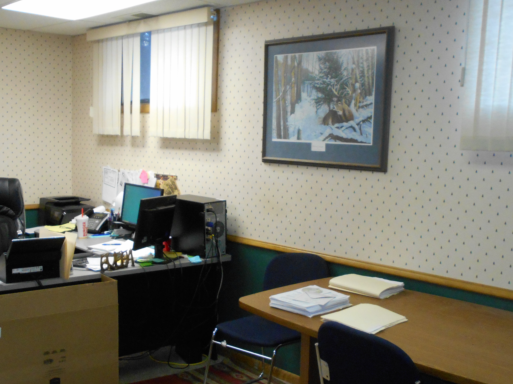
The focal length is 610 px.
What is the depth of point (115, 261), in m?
3.34
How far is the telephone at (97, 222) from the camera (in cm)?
485.2
